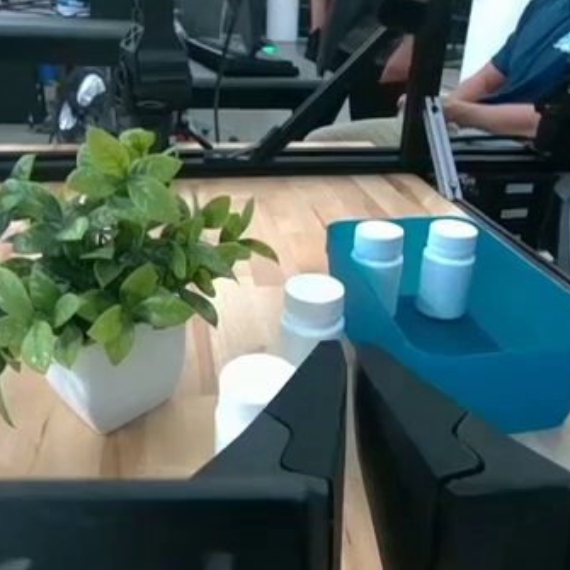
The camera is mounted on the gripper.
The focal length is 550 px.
<question>Identify which of the teal basket @ [511, 358] and the bottle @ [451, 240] is closer to the gripper's fingertips.</question>
<answer>teal basket</answer>
<question>Is the plant right or left of the gripper's fingertips from this viewpoint?</question>
<answer>left</answer>
<question>If a person carried the plant to the bottle, would they be moving it farther from the camera or closer to the camera?</question>
<answer>farther</answer>
